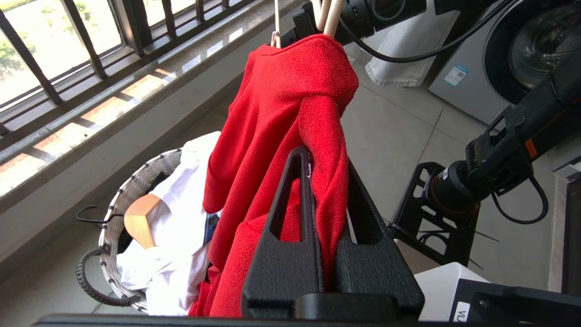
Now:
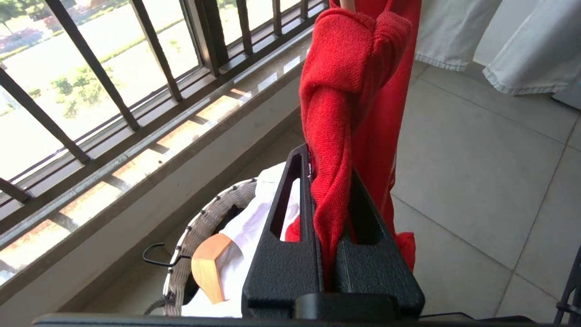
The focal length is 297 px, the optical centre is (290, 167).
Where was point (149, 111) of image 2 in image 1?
[72, 85]
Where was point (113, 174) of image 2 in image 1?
[35, 146]
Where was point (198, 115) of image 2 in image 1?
[123, 92]
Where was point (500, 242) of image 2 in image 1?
[383, 201]
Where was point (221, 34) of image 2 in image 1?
[144, 15]
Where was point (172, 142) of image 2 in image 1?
[97, 117]
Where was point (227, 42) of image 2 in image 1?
[150, 24]
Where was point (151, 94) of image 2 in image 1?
[72, 69]
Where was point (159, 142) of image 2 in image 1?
[83, 117]
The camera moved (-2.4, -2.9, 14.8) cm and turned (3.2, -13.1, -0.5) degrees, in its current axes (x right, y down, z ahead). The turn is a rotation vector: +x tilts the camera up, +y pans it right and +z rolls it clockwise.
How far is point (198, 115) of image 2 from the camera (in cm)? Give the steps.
Same point in image 1: (123, 92)
Lens distortion: small
Corrected for the turn = (123, 92) rotated by (-3.2, 13.1, 0.5) degrees = (205, 114)
Shift in x = 205 - 198 = 7 px, too small to triangulate
Depth ≈ 83.0 cm
